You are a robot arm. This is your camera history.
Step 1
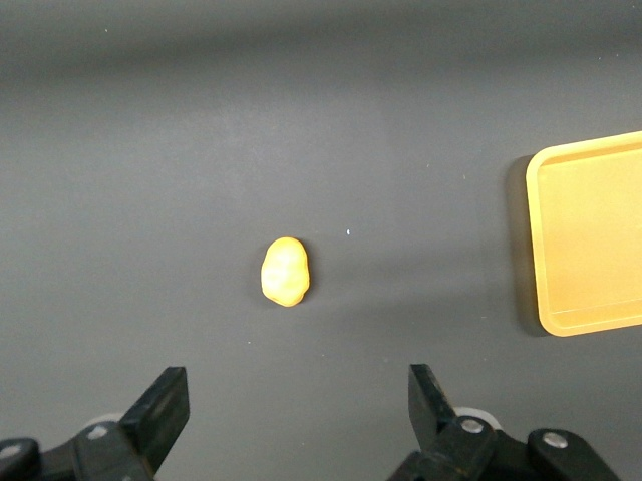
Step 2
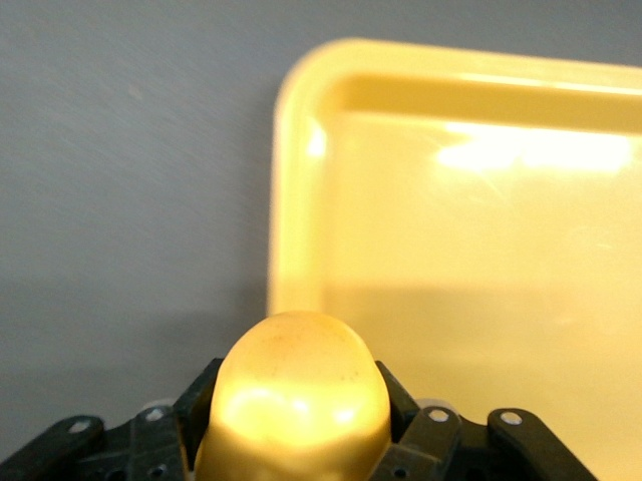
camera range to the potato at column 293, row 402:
0.111 m
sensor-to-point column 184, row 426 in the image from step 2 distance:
0.116 m
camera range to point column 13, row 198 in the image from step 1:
0.545 m
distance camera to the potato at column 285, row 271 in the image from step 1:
0.511 m
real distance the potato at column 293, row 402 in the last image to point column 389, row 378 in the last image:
0.043 m
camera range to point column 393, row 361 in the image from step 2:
0.213 m
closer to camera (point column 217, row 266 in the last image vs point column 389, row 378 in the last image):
point column 389, row 378 in the last image
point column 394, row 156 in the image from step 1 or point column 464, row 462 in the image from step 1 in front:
point column 464, row 462 in the image from step 1
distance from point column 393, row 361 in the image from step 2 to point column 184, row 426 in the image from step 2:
0.126 m
